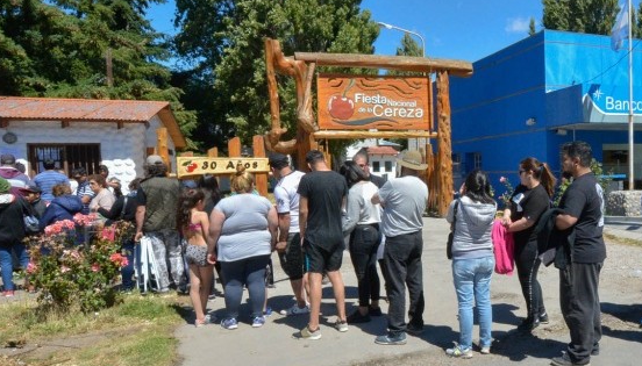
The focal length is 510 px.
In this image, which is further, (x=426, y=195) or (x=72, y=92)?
(x=72, y=92)

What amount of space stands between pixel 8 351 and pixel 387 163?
44768mm

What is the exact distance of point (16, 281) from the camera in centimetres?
855

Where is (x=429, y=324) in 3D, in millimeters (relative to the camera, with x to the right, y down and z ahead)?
(1162, 1507, 5372)

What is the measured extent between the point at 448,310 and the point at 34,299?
534 centimetres

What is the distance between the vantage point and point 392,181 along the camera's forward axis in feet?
16.0

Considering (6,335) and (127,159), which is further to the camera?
(127,159)

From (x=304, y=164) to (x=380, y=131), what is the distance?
1534mm

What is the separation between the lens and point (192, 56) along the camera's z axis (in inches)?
1150

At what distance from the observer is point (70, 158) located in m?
14.7

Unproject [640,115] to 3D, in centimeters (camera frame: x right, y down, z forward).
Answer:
(1027, -217, 1565)

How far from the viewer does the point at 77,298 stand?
19.6 feet

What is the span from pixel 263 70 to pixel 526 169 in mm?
18016

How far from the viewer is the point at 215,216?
17.5ft

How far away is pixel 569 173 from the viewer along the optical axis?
4.38 meters

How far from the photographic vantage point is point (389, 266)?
4846mm

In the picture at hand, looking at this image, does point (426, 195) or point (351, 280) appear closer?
point (426, 195)

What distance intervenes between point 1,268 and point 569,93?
1557cm

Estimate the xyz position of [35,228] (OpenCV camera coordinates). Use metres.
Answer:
(-4.21, 0.67, 7.94)

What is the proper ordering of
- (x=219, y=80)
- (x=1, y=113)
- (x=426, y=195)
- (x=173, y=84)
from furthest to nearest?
(x=173, y=84) > (x=219, y=80) > (x=1, y=113) > (x=426, y=195)

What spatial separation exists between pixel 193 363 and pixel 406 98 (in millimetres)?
6240

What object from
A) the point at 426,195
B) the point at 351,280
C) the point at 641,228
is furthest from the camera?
the point at 641,228

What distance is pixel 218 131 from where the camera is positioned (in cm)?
2957
